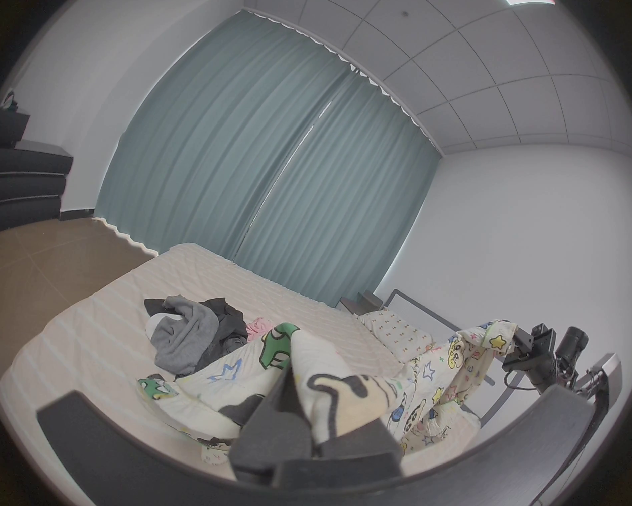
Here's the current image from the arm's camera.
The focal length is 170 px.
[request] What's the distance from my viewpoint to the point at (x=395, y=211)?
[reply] Depth: 1942 millimetres.
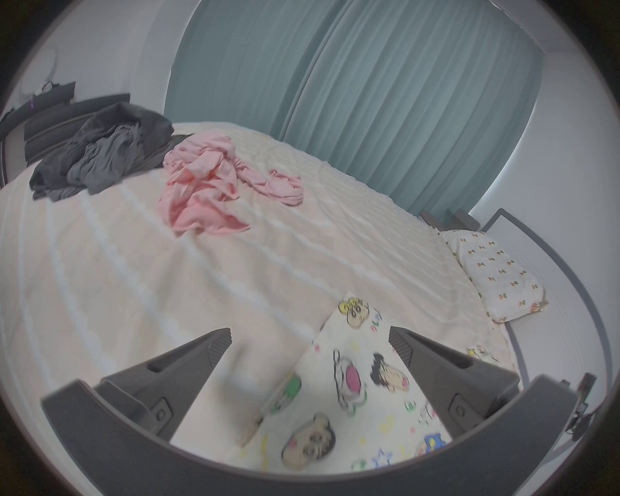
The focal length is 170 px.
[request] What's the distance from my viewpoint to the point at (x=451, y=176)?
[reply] Depth: 1029 millimetres.
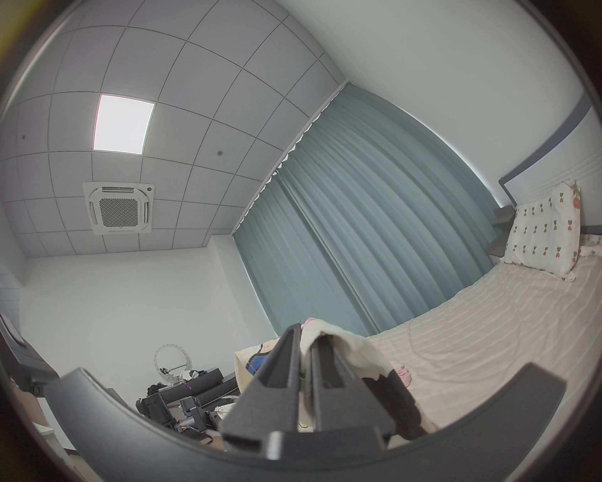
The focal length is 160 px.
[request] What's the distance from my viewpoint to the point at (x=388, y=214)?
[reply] Depth: 1456 millimetres.
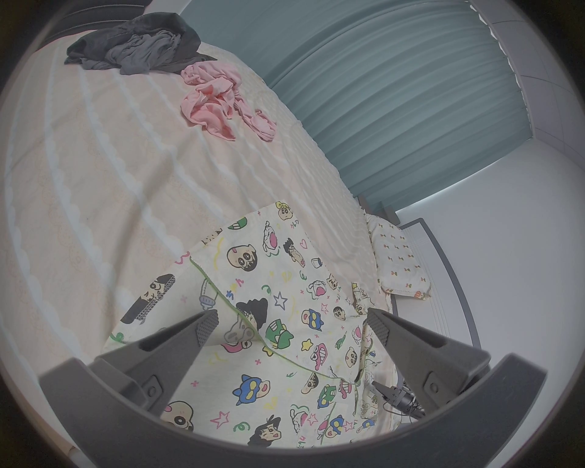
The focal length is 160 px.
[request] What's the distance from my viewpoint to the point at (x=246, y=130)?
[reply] Depth: 378 millimetres.
